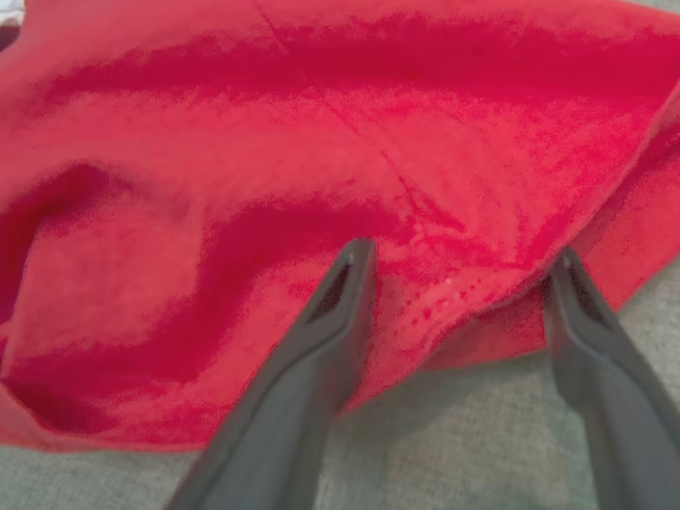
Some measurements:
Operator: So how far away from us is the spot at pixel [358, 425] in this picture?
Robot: Around 118 mm.
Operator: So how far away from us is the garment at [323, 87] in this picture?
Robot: Around 128 mm.
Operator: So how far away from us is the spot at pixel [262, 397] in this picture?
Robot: Around 76 mm.
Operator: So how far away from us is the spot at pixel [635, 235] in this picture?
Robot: Around 108 mm.
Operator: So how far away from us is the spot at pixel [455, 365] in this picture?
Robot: Around 108 mm.
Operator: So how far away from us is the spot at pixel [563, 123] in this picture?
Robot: Around 120 mm.
